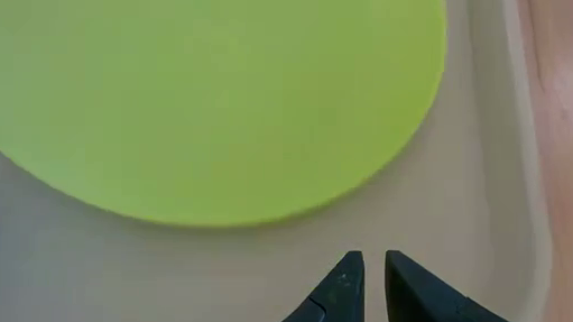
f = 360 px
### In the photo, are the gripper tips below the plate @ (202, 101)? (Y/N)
Y

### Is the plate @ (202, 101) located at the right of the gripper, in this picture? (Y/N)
N

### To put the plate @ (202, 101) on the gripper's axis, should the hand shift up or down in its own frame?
up

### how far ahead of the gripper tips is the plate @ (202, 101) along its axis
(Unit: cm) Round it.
10 centimetres

